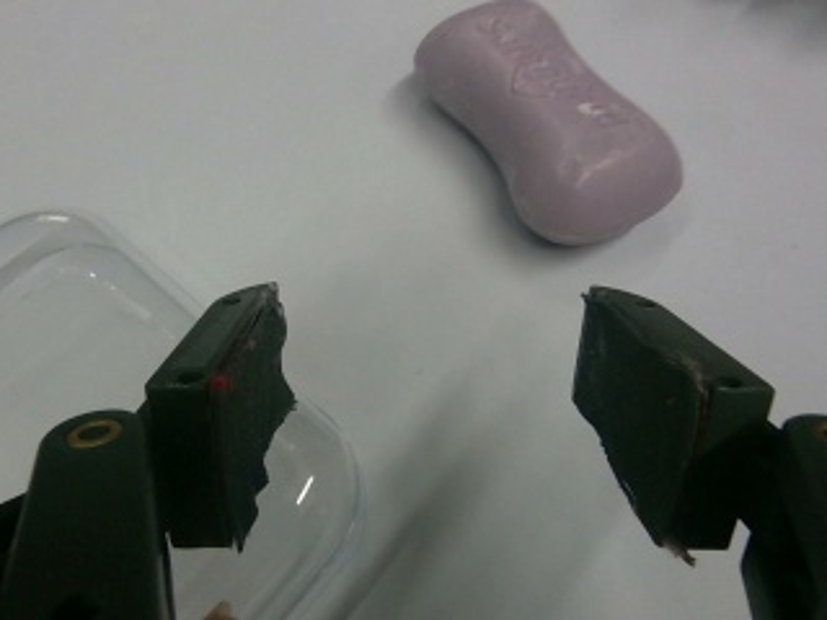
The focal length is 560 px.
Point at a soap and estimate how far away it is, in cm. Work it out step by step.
Position in the image: (549, 120)
Edge pixels: (497, 167), (593, 73)
Size in pixels = sqrt((593 - 497)^2 + (167 - 73)^2) = 134 px
Physical size: about 3.8 cm
Distance = focal length * physical size / size in pixels = 560 * 3.8 / 134 = 15.9 cm
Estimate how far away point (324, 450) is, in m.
0.15
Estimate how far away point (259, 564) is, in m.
0.14
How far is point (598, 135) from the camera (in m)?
0.15
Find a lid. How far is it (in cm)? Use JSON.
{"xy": [27, 388], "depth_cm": 15.9}
